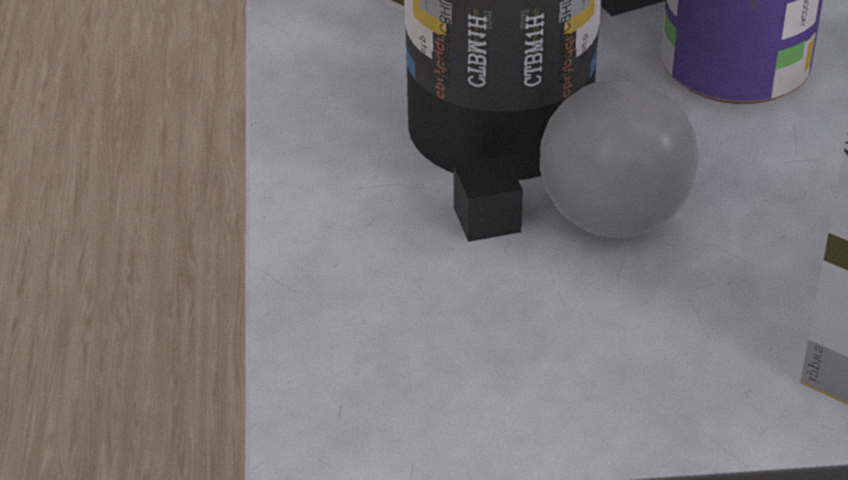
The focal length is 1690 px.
**I want to know how far the cube seen at (487, 198) is from the spot at (598, 195).**
5.2 cm

**What depth does the camera see the ball seen at (619, 158) at?**
69.5 cm

**What is the direct line distance between the ball seen at (619, 158) and the spot at (604, 39)?**
17.7 cm

